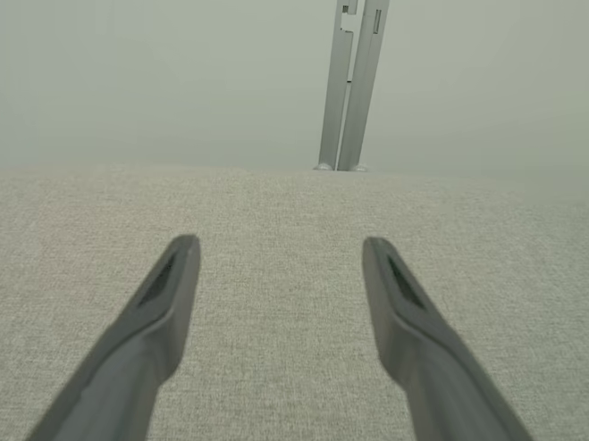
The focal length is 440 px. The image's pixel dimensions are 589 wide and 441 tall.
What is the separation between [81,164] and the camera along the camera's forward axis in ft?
1.490

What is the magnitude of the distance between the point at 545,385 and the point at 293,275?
0.523 ft

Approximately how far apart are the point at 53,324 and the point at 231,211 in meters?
0.167

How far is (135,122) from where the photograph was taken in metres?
0.741

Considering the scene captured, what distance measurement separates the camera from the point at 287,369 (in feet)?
0.777

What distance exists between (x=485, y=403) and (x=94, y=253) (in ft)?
0.970

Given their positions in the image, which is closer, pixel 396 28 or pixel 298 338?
pixel 298 338

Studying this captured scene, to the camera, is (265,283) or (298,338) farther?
(265,283)

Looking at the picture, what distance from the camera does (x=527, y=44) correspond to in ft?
2.405

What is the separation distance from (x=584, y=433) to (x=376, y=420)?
0.105 m

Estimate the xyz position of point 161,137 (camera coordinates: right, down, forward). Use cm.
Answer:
(-23.5, -14.8, 75.9)

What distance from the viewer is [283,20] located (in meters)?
0.683

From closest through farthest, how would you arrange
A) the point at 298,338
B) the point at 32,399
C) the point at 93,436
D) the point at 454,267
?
the point at 93,436
the point at 32,399
the point at 298,338
the point at 454,267

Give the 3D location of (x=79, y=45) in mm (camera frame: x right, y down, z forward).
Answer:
(-340, -277, 670)

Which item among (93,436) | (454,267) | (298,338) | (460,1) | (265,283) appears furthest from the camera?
(460,1)

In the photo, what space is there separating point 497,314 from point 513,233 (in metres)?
0.117

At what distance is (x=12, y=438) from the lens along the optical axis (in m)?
0.191

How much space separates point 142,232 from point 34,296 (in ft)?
0.301

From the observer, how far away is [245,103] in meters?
0.743

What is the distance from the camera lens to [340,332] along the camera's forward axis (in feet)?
0.859

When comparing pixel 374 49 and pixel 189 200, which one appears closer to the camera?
pixel 189 200

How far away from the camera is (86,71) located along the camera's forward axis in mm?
690

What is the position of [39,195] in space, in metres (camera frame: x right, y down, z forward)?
(-0.232, -0.023, 0.382)
